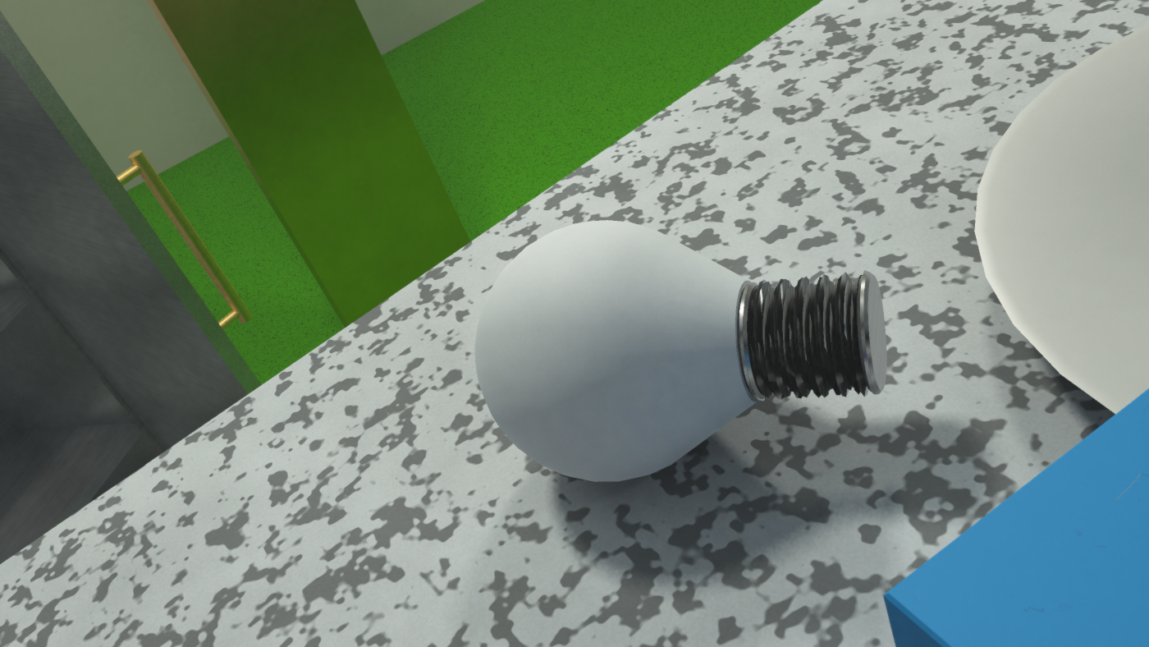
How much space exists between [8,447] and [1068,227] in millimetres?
1357

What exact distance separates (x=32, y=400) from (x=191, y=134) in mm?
1408

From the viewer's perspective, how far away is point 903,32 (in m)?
0.364

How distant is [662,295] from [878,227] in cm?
10.2

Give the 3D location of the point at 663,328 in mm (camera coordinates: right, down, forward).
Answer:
(18, 1, 206)

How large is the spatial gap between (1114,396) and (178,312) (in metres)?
0.751

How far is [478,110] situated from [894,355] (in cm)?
202.1

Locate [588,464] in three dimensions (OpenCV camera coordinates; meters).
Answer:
(0.003, 0.030, 0.216)

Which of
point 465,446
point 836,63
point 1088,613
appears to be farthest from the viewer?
point 836,63

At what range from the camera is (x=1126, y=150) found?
255mm

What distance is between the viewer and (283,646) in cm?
23.7

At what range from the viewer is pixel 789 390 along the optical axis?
215 millimetres

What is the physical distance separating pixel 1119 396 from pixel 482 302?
184 millimetres

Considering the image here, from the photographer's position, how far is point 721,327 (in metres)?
0.207

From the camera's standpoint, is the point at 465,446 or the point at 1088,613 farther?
the point at 465,446

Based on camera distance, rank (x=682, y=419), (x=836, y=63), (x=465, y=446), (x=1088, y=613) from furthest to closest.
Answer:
(x=836, y=63) → (x=465, y=446) → (x=682, y=419) → (x=1088, y=613)

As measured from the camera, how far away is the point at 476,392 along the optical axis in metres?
0.286

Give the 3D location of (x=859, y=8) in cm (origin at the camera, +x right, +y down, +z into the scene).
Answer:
(10.8, -11.9, 38.9)

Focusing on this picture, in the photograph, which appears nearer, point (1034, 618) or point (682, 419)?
point (1034, 618)

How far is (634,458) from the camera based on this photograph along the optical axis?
215 mm

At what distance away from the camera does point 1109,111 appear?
26.6 cm

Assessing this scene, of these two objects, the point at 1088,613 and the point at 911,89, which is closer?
the point at 1088,613

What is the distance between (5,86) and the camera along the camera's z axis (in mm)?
713
